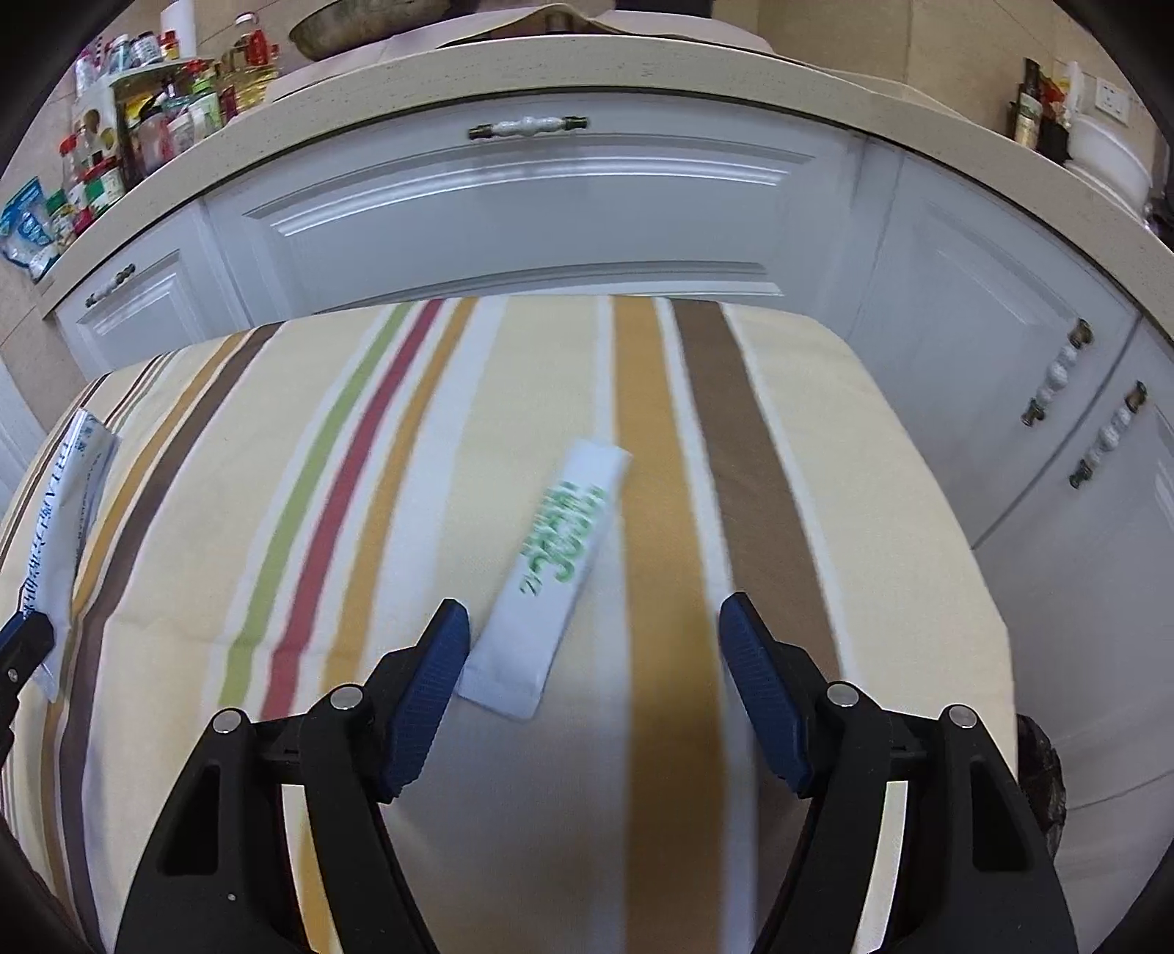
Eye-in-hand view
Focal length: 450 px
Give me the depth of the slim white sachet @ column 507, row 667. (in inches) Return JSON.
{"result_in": 4.4}
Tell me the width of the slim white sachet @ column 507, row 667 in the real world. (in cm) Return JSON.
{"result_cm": 2.0}
